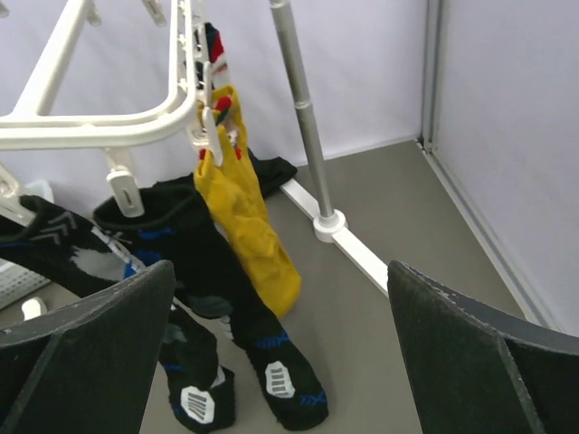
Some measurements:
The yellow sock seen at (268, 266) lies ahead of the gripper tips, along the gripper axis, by 114mm.
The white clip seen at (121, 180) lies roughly 132mm from the fingertips.
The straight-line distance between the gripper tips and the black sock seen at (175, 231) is 124mm.
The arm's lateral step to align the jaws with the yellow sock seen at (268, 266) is 17mm left.
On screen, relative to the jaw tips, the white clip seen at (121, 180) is higher.
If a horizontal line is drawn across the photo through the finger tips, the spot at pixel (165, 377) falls below it.
